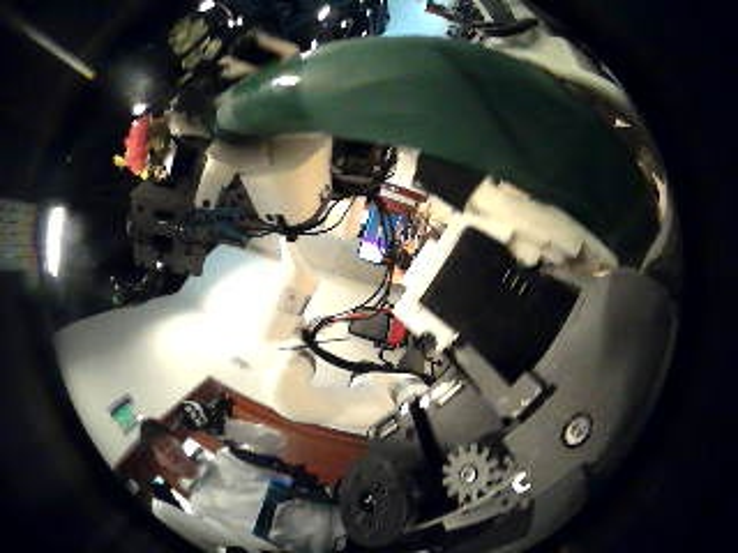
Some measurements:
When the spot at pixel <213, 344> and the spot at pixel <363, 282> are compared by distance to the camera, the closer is the spot at pixel <213, 344>.
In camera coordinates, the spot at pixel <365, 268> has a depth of 2.72 m.
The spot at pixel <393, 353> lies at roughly 2.04 m from the camera.
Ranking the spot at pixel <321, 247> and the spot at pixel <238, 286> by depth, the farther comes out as the spot at pixel <321, 247>.
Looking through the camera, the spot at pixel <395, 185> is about 4.06 m away.
